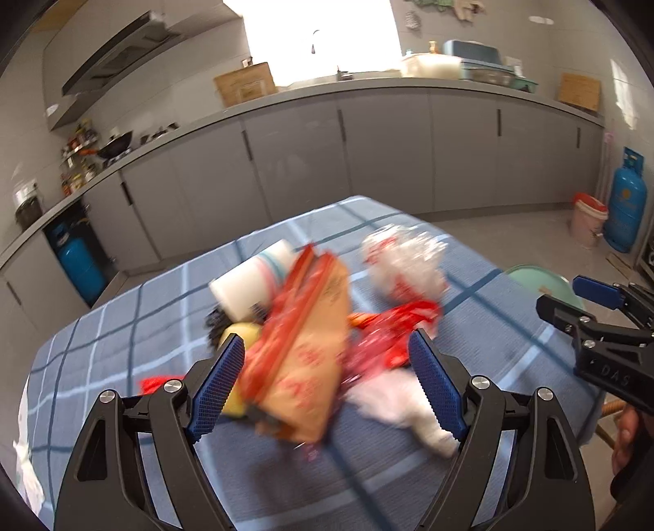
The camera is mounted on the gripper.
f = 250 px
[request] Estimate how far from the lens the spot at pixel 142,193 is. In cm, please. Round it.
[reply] 111cm
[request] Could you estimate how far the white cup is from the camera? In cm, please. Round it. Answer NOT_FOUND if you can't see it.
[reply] 24cm
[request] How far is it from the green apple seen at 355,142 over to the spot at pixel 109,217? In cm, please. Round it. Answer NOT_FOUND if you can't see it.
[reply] NOT_FOUND
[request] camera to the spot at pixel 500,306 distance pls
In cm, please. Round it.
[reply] 23cm
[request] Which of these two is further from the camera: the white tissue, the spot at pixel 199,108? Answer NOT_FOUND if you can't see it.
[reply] the spot at pixel 199,108
